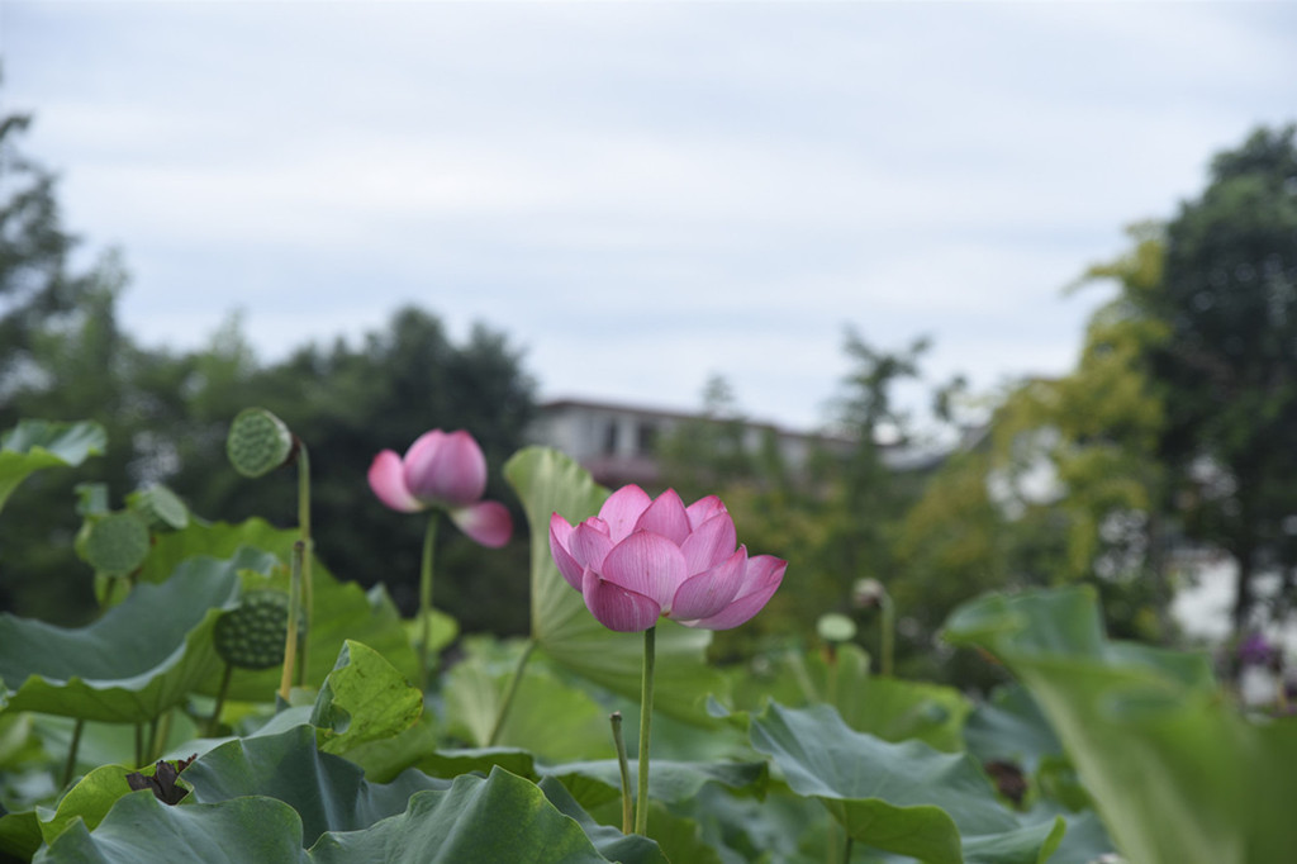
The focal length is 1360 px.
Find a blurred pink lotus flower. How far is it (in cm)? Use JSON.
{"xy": [661, 563], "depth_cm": 100.0}
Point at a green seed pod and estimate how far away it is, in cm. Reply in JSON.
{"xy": [255, 631], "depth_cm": 130.1}
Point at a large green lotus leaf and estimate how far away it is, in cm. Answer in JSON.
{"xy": [327, 602], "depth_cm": 152.8}
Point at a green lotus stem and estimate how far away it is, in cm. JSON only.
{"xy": [308, 549], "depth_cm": 129.4}
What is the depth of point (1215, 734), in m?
0.692
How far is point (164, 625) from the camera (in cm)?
140.7
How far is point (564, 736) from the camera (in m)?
1.836
